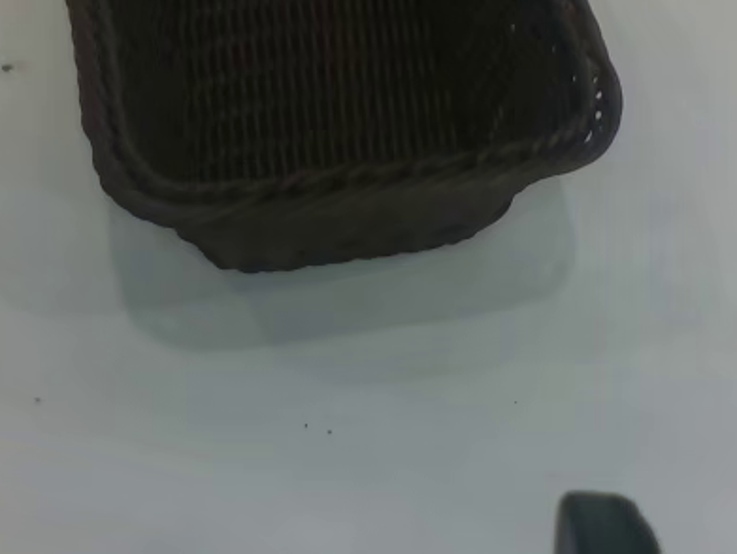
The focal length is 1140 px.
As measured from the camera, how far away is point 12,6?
0.54 metres

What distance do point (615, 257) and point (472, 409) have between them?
0.338 ft

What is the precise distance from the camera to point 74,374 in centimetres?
45.3

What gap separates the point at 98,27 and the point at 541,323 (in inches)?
8.57

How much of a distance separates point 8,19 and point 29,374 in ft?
0.61

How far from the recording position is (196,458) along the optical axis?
0.44 metres

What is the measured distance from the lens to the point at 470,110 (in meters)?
0.52

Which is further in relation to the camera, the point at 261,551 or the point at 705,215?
the point at 705,215

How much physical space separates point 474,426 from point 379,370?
44 millimetres

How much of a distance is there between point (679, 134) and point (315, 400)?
0.23m

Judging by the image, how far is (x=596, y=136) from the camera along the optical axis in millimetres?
405

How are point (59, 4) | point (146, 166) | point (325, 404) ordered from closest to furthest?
point (146, 166) → point (325, 404) → point (59, 4)

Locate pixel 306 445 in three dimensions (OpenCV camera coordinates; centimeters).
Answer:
(-2.4, 6.7, 45.0)

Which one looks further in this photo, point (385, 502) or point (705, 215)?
point (705, 215)

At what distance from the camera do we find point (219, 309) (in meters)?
0.47

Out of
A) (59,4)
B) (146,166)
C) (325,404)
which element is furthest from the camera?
(59,4)

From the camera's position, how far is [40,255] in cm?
47.8

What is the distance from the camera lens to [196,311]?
0.47m

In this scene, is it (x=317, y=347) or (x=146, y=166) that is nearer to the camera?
(x=146, y=166)

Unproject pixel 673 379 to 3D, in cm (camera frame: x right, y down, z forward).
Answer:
(12.7, 4.3, 48.5)

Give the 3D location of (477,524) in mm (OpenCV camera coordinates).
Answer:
(42, 95, 442)

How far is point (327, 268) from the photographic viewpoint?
49.2 cm
